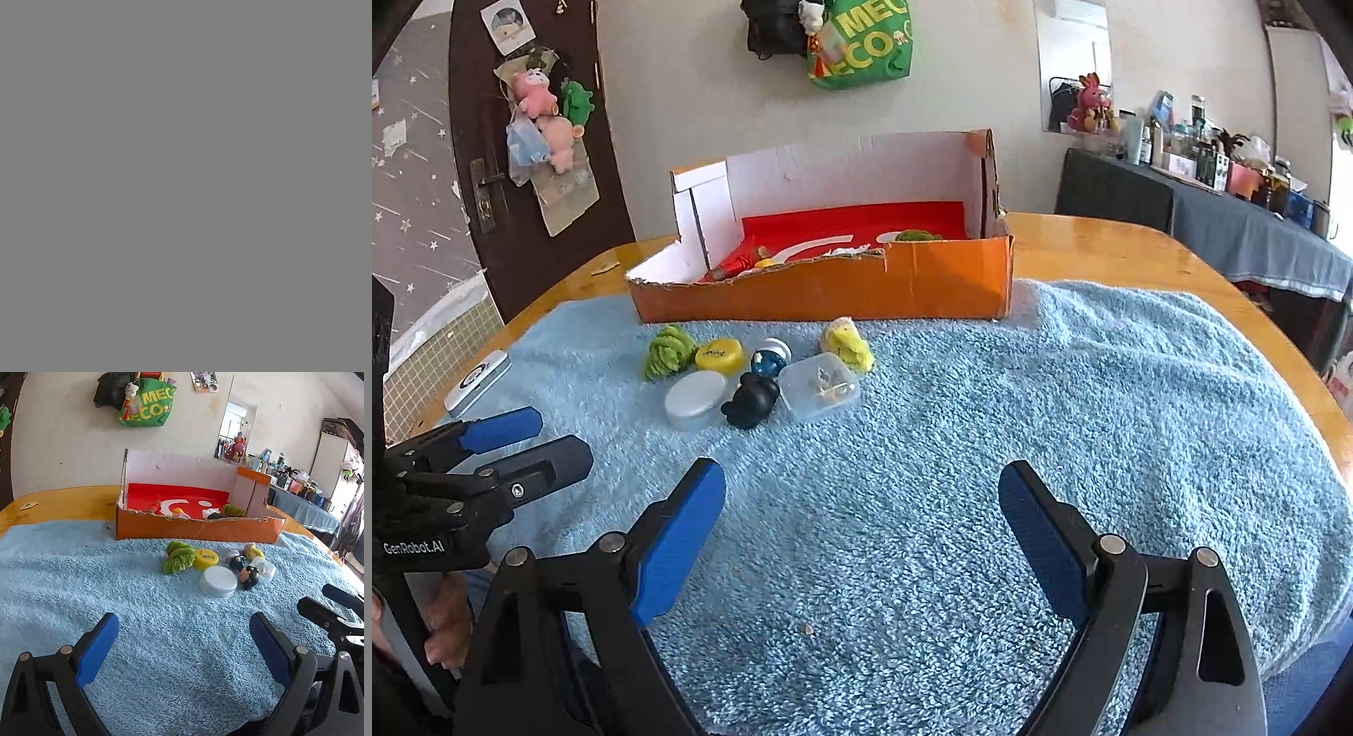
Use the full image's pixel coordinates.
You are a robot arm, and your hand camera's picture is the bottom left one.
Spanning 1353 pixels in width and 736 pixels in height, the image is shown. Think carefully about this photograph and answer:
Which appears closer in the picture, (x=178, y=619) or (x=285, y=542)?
(x=178, y=619)

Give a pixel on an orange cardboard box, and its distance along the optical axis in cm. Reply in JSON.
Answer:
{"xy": [197, 531], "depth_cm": 22.4}

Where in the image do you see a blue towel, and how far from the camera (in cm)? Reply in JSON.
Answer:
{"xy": [127, 596], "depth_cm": 14.6}

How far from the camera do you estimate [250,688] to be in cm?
9.0

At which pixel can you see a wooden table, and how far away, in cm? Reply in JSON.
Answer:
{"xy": [71, 504], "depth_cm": 31.2}

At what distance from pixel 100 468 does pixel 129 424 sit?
15.72 inches

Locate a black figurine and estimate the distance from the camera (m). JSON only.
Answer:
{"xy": [248, 578], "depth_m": 0.176}

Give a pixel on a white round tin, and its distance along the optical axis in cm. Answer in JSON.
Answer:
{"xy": [218, 582], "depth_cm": 16.9}

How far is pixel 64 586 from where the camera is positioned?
0.137 m

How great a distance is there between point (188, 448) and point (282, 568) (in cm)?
127.6

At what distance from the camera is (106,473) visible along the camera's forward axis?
111.6cm

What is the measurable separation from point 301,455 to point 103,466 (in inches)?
78.86

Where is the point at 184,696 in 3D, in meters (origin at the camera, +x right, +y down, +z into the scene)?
(0.001, 0.092, 0.084)

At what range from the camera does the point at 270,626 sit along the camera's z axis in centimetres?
8.1

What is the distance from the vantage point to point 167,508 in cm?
32.6

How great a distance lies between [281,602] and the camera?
0.170 meters

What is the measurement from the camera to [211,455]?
1.253m

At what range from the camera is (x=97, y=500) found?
34.2 centimetres

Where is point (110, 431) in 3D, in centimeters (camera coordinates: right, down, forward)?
(-50.9, -89.2, 92.8)

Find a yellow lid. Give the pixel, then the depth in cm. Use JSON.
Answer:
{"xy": [207, 559], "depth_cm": 19.4}

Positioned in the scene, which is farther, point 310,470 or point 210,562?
point 310,470

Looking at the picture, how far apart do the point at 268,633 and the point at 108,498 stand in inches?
15.41

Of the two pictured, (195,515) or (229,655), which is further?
(195,515)
